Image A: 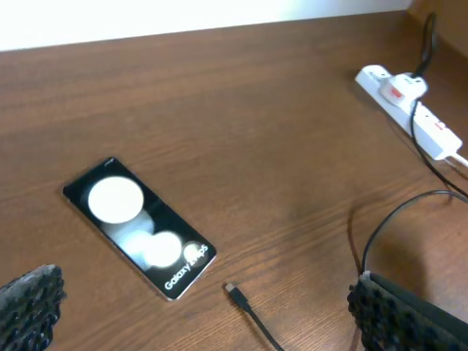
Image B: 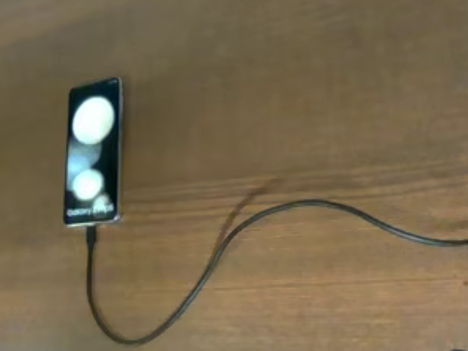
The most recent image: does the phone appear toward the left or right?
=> Left.
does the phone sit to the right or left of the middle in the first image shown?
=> Left.
